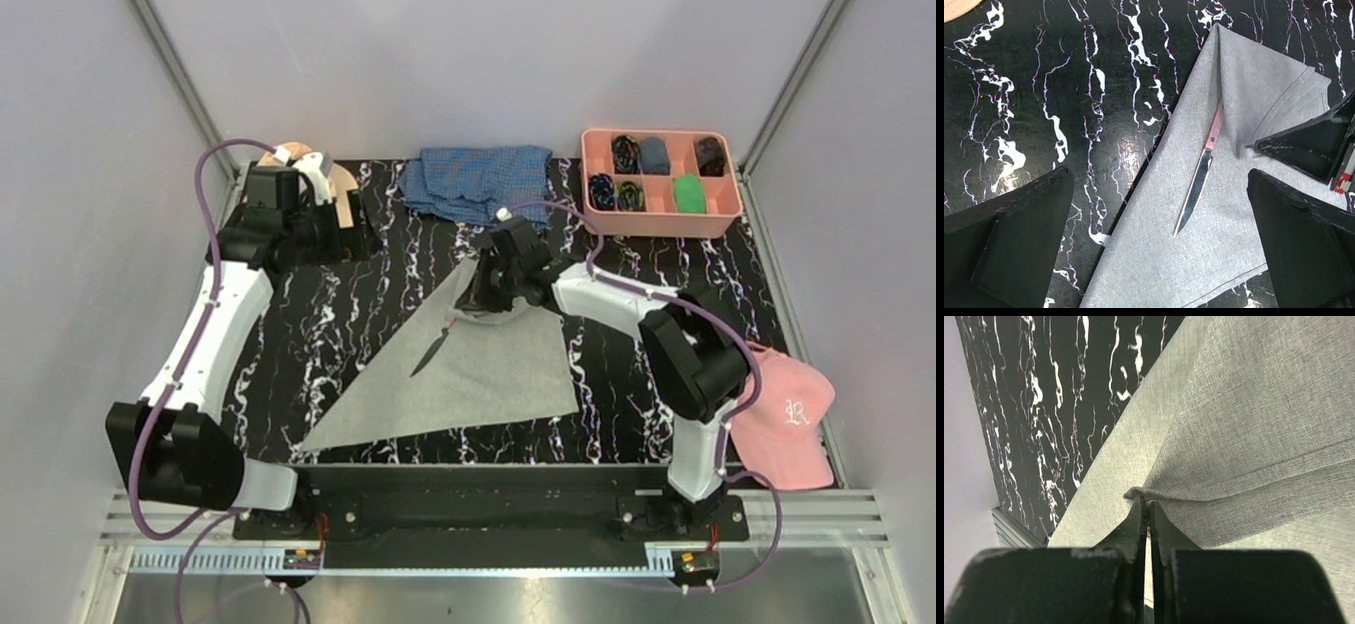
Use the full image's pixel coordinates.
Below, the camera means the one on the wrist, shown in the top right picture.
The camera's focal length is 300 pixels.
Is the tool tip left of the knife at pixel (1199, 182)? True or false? true
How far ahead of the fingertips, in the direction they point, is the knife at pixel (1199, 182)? around 12.5 centimetres
